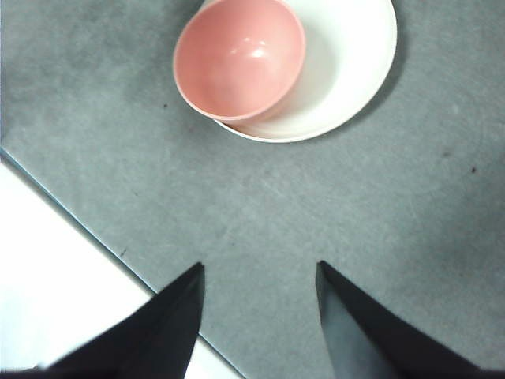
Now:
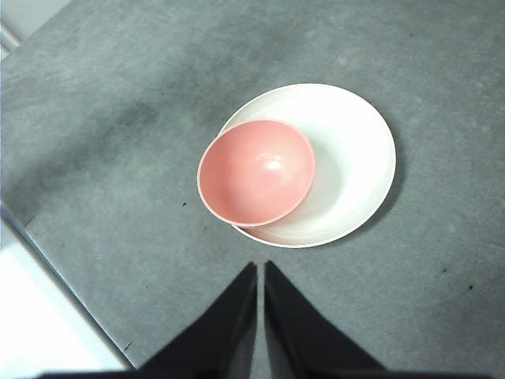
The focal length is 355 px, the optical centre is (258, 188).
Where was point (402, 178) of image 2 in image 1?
[403, 58]
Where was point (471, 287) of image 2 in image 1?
[474, 169]
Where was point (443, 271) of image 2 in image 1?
[445, 155]
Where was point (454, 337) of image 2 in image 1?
[453, 220]
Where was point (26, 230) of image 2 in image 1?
[2, 146]
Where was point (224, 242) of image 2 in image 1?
[212, 144]
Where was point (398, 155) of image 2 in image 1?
[399, 31]
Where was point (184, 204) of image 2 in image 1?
[165, 105]
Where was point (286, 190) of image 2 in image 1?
[276, 81]
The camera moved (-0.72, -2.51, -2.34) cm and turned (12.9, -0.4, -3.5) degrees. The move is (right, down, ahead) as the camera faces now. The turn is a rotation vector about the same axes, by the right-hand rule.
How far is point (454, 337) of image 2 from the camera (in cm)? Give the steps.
Same point in image 1: (453, 220)
Lens distortion: small
With the camera's turn undone = (453, 220) rotated by (-12.9, 0.4, 3.5) degrees = (461, 317)
Shift in y = 317 - 337 = -20 px
Pixels from centre = 317 - 188 = 129 px
Depth = (focal length × move down - pixels from centre × move ahead) / shift = (355 × (-2.51) - 129 × (-2.34)) / (-20) = (-891.05 - (-301.86)) / (-20) = -589.19 / (-20) = 29.5 cm
